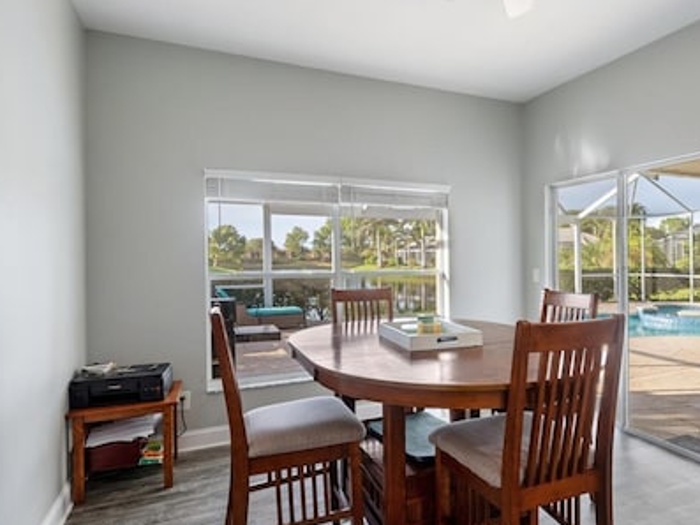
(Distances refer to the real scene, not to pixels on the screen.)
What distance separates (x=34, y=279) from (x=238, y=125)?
5.96 ft

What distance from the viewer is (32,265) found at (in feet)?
7.53

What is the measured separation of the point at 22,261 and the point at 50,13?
1.32 metres

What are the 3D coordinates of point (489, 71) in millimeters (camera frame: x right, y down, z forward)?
(1116, -1493, 3767)

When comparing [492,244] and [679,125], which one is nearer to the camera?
[679,125]

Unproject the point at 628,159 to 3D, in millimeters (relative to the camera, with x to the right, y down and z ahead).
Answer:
(2025, -750, 3261)

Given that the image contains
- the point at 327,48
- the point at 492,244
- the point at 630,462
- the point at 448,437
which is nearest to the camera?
the point at 448,437

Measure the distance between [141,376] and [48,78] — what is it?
1.55 metres

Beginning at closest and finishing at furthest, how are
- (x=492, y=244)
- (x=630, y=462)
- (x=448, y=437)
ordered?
(x=448, y=437) → (x=630, y=462) → (x=492, y=244)

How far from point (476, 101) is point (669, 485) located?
3404 millimetres

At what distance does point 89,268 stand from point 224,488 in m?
1.65

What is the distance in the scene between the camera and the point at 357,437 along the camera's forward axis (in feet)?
6.06

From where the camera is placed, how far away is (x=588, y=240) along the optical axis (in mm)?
3700

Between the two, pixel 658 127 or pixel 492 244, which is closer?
pixel 658 127

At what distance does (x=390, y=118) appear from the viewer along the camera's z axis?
404 cm

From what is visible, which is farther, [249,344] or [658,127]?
[249,344]

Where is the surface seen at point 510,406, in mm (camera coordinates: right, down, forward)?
(477, 426, 1327)

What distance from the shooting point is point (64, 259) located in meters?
2.83

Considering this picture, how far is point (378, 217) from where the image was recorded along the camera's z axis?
4017mm

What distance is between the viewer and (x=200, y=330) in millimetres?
3536

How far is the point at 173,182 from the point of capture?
11.6 feet

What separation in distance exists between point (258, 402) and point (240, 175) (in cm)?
166

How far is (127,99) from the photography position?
349 cm
